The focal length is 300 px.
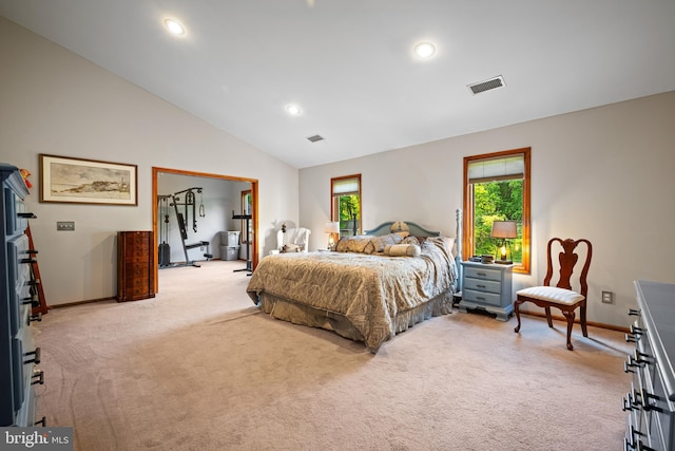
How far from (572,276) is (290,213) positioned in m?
5.61

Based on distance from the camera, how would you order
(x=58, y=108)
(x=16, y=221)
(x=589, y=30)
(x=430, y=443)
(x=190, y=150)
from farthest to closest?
(x=190, y=150), (x=58, y=108), (x=589, y=30), (x=430, y=443), (x=16, y=221)

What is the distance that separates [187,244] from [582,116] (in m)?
9.63

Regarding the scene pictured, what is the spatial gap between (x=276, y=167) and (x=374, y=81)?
3.85m

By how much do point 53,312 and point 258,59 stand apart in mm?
4367

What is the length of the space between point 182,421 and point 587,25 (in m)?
4.34

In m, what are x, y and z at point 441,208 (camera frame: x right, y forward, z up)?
(1.70, 4.84, 0.28)

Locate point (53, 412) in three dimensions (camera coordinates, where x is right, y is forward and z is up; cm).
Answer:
(-183, 190, -120)

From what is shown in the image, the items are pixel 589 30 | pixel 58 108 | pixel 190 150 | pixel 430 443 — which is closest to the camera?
pixel 430 443

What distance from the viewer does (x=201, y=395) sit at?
2.11 meters

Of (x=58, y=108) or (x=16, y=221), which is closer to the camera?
(x=16, y=221)

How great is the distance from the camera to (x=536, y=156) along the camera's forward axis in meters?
3.93

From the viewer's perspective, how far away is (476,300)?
12.9ft

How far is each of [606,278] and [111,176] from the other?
275 inches

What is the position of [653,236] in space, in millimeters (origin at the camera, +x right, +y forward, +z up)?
(3409, 3189, -114)

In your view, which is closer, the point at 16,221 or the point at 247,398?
the point at 16,221

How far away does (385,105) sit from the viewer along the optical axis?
423 centimetres

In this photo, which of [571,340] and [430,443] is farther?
[571,340]

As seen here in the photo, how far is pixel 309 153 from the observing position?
6.48 metres

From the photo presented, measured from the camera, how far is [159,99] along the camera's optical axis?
5.16 m

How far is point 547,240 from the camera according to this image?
385cm

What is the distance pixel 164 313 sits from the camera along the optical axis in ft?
13.2

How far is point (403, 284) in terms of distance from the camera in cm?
324
